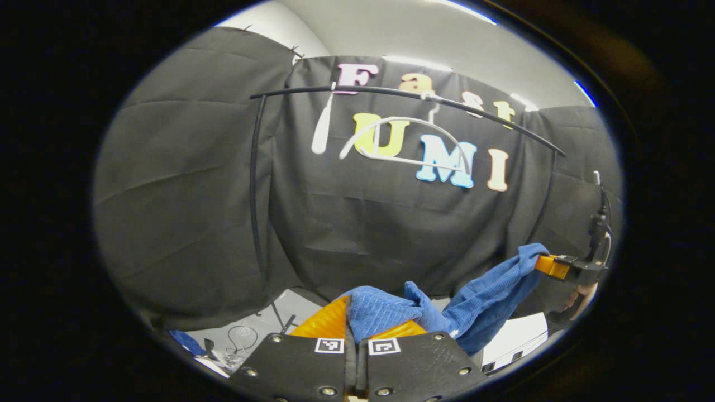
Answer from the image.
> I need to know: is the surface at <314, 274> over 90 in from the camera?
nope
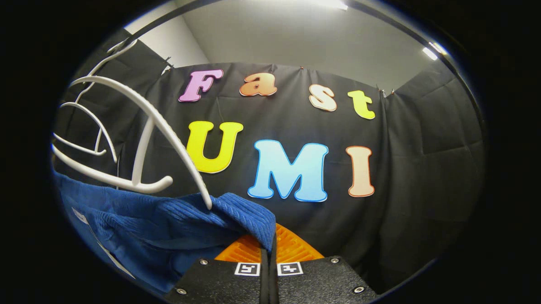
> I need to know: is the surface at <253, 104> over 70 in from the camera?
nope
